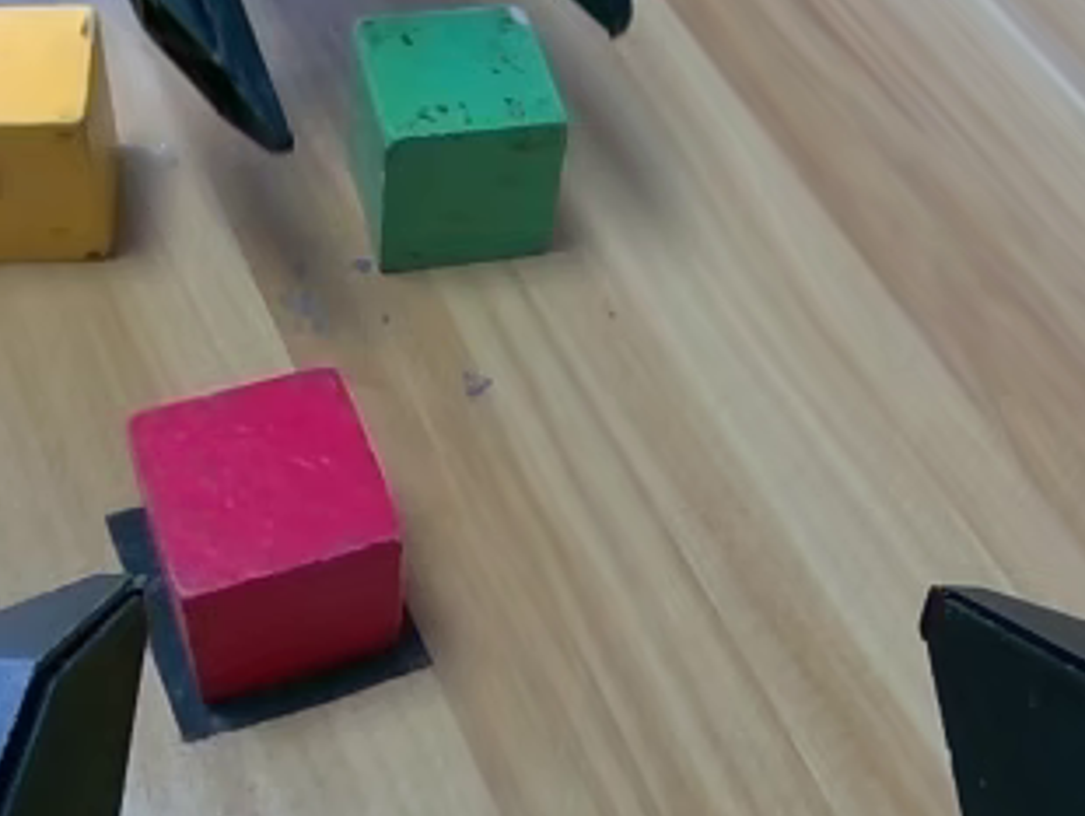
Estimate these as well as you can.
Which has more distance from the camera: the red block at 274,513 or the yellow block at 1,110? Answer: The yellow block
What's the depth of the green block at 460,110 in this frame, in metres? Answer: About 0.295 m
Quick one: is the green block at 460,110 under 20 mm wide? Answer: No
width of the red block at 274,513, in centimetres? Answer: About 4.0 cm
